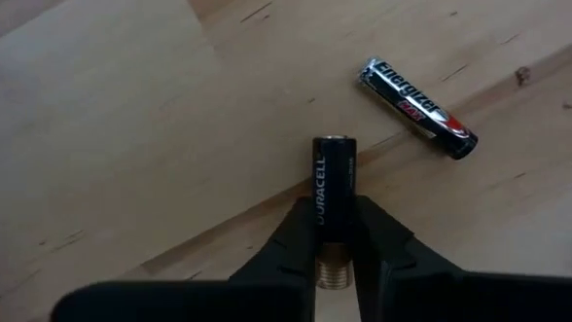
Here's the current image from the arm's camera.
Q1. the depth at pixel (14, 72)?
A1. Pixel (14, 72) has a depth from the camera of 4.4 inches.

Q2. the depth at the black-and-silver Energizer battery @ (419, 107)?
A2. The black-and-silver Energizer battery @ (419, 107) has a depth from the camera of 3.8 inches.

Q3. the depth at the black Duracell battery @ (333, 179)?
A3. The black Duracell battery @ (333, 179) has a depth from the camera of 3.8 inches.

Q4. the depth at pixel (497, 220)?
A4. Pixel (497, 220) has a depth from the camera of 4.2 inches.

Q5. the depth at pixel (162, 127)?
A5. Pixel (162, 127) has a depth from the camera of 4.4 inches.

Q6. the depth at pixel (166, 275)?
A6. Pixel (166, 275) has a depth from the camera of 4.6 inches.

